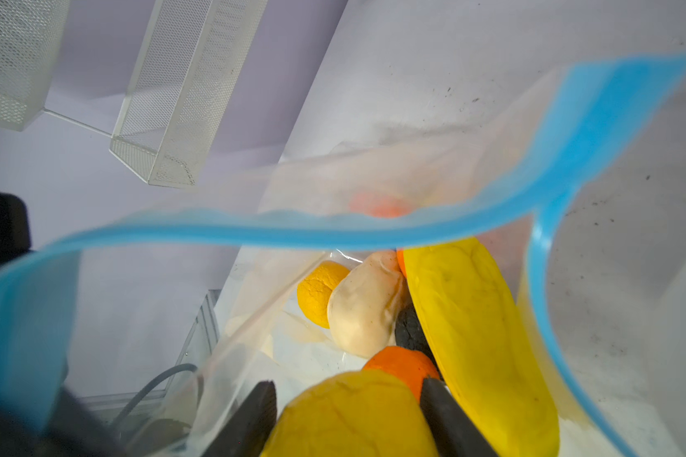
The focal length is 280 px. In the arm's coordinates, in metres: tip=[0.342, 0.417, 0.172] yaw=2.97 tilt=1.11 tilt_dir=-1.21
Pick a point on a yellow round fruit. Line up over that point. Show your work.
Yellow round fruit: at (349, 440)
Where the gripper would land: (342, 393)
Offset right in the picture: about 0.019 m
Offset up in the picture: about -0.008 m
Picture right, in the arm's axes = (cos(yaw), sin(yaw)) = (cos(2.97), sin(2.97)) = (-0.985, 0.171)
Picture up, in the arm's axes = (-sin(yaw), cos(yaw)) = (-0.171, -0.985)
Move = offset right * picture right + offset up * picture up = 0.019 * (-0.985, 0.171) + (-0.008) * (-0.171, -0.985) = (-0.017, 0.011) m
New position = tip + move = (0.342, 0.417) + (-0.017, 0.011) = (0.325, 0.428) m
Length of the move = sqrt((-0.017)^2 + 0.011^2) = 0.02025 m
Already lined up (within 0.02 m)? 0.02025 >= 0.02, so no
